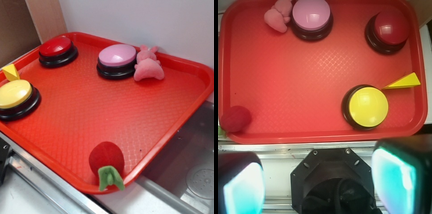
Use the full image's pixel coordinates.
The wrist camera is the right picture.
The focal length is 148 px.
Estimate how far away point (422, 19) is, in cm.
27.4
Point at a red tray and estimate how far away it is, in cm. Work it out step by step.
Location: (286, 89)
Edge pixels: (218, 71), (424, 71)
Apparent size = 424 - 218 = 206 px
Real size: about 40.7 cm
Depth = focal length * real size / apparent size = 148 * 40.7 / 206 = 29.2 cm
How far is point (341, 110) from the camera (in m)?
0.292
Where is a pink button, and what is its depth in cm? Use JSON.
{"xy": [312, 17], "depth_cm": 26.5}
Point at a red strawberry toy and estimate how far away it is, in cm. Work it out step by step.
Location: (235, 118)
Edge pixels: (224, 113), (238, 131)
Apparent size = sqrt((238 - 224)^2 + (131 - 113)^2) = 23 px
Real size: about 4.1 cm
Depth = focal length * real size / apparent size = 148 * 4.1 / 23 = 26.4 cm
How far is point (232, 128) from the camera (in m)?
0.260
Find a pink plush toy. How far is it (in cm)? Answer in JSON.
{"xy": [278, 17], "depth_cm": 26.4}
